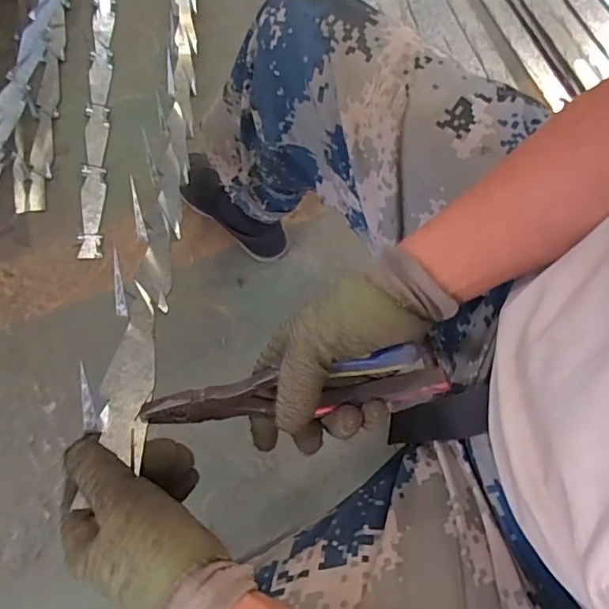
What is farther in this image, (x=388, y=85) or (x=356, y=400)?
(x=388, y=85)

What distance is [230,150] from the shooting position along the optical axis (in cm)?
76.1

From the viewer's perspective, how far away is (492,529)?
377mm

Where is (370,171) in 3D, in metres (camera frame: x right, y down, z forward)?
(0.060, -0.122, 0.480)

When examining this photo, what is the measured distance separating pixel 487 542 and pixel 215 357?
0.611m

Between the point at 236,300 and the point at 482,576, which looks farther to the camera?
the point at 236,300

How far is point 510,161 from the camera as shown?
34.1 cm

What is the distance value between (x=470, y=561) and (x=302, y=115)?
40.8cm

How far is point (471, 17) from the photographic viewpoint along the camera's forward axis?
109.4 cm

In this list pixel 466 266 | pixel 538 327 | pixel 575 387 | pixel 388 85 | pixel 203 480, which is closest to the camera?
pixel 575 387

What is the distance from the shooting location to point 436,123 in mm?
452

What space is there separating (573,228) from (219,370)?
680 mm

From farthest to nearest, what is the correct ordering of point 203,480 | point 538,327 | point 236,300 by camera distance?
point 236,300 → point 203,480 → point 538,327

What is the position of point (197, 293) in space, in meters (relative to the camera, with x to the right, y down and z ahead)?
(-0.186, -0.019, 0.913)

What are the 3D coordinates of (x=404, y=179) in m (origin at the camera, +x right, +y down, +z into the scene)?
(0.089, -0.111, 0.467)

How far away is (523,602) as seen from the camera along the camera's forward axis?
35.5cm

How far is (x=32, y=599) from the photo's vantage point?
779mm

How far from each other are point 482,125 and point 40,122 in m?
0.897

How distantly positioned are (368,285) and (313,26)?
26.9cm

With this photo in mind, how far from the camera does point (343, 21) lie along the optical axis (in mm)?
466

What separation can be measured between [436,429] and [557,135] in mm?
235

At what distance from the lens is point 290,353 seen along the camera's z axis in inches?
13.51

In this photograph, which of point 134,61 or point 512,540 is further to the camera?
point 134,61
